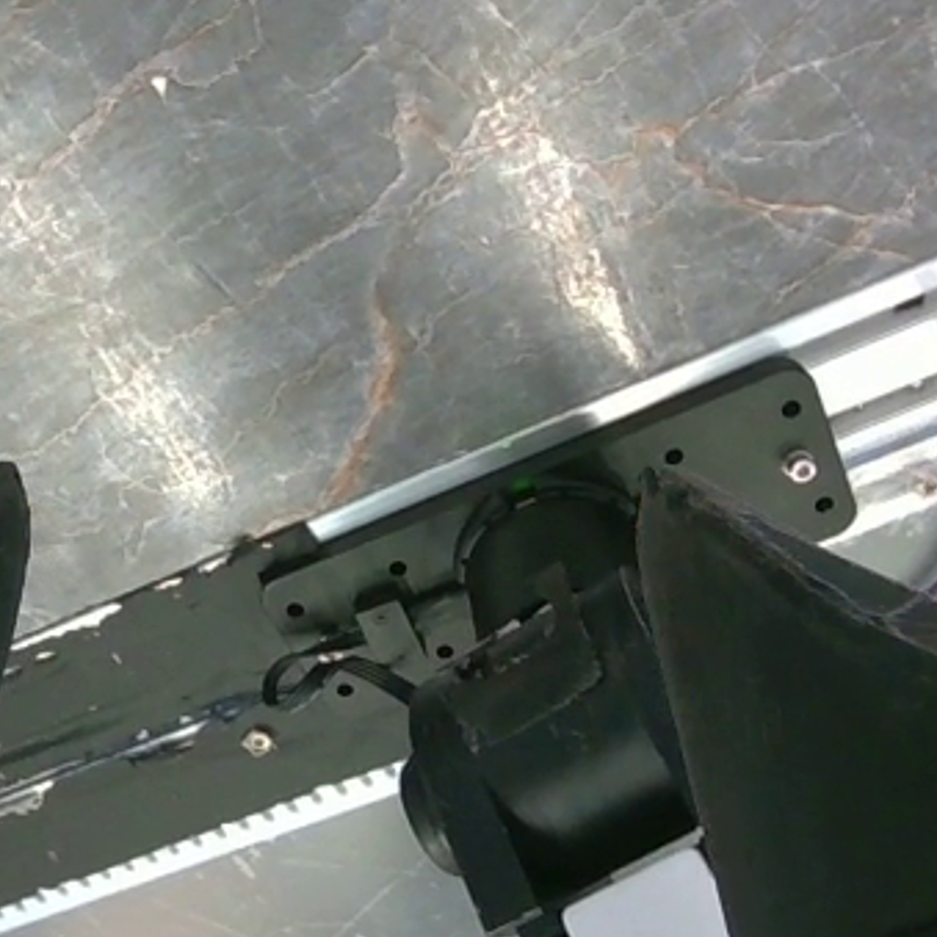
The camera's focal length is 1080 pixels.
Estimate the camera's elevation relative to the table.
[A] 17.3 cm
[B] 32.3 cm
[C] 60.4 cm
B

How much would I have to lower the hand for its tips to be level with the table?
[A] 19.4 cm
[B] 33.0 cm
A

